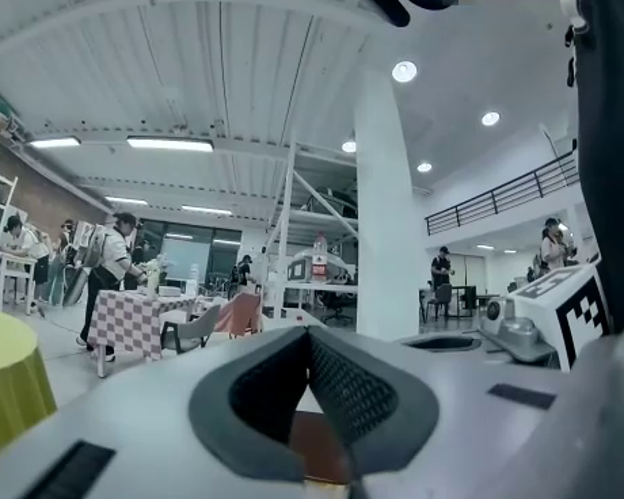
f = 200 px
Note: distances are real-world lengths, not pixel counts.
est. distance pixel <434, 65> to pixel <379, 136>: 4.17 meters.
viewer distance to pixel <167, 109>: 1.86 meters.
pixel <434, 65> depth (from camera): 2.94 meters.
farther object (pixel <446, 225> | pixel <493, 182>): Pixel <446, 225>.
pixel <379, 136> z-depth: 1.15 meters.
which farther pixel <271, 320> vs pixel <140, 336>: Pixel <271, 320>.
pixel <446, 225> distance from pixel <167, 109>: 8.52 meters.
